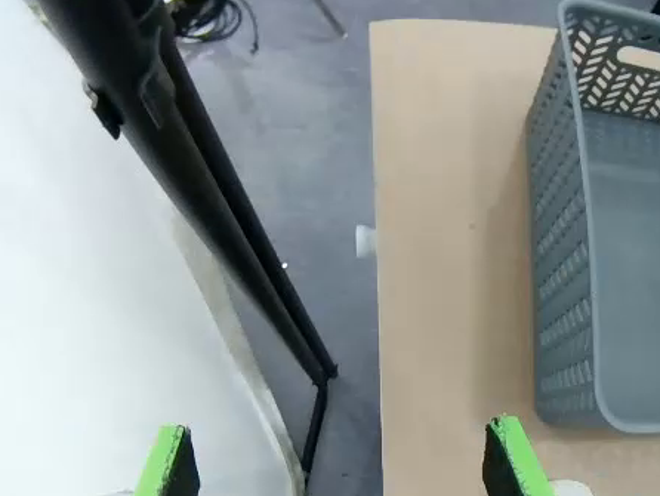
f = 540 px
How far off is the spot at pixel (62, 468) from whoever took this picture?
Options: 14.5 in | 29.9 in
14.5 in
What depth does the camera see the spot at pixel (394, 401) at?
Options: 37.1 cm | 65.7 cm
37.1 cm
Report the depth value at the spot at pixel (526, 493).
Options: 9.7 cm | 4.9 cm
9.7 cm
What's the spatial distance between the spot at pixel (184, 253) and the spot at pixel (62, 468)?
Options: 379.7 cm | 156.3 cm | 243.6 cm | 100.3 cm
100.3 cm
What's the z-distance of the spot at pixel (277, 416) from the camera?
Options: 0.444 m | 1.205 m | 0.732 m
1.205 m
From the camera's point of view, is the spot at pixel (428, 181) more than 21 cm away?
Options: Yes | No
Yes
